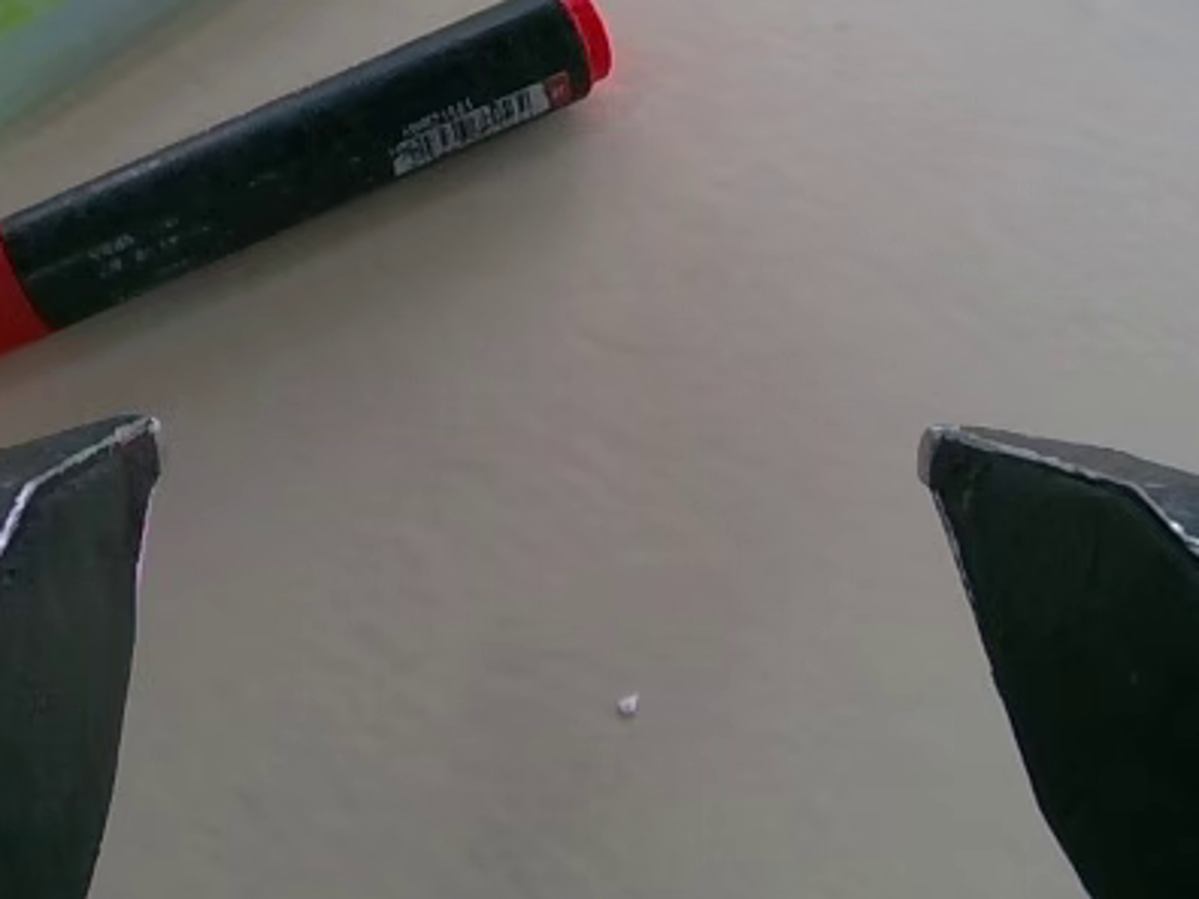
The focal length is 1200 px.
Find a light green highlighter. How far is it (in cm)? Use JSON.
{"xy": [16, 31], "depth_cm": 20.1}
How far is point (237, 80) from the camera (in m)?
0.205
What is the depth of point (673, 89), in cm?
19.5
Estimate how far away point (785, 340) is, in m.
0.169
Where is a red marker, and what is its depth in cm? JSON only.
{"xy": [237, 183], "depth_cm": 17.7}
